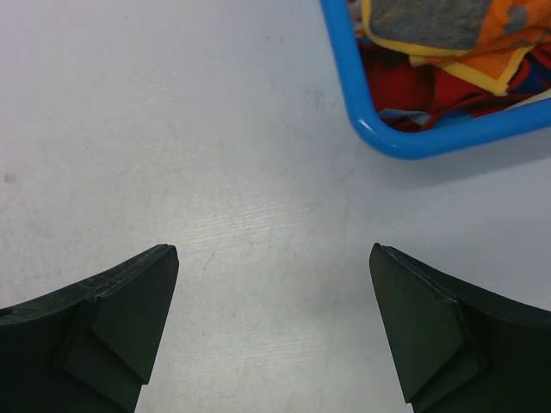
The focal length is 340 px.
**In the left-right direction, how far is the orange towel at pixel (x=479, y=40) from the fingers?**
Right: 15.1 centimeters.

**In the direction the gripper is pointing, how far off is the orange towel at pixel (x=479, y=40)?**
16.4 centimeters.

